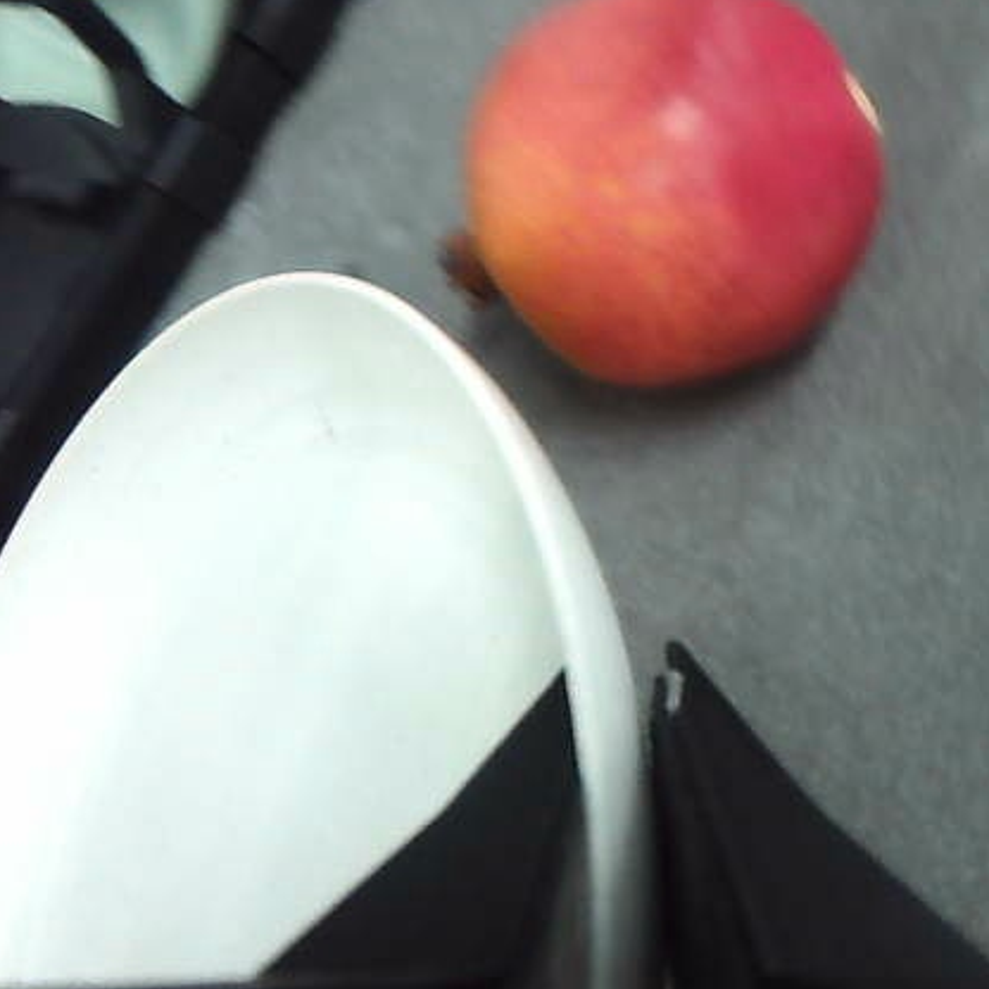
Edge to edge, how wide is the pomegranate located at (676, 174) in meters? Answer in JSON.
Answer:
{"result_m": 0.077}
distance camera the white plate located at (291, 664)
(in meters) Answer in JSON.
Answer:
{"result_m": 0.199}
